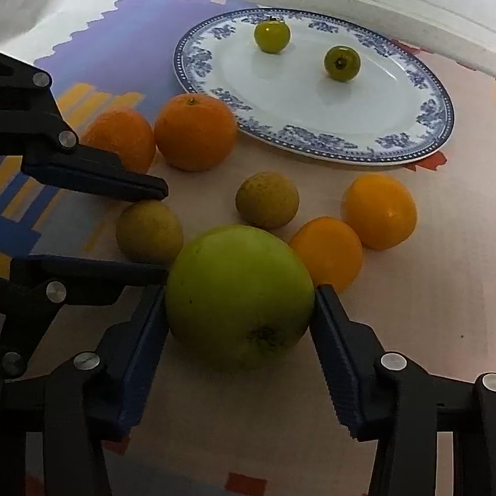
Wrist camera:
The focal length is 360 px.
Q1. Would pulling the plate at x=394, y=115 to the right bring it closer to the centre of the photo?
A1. no

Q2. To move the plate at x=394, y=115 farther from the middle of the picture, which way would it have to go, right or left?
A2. right

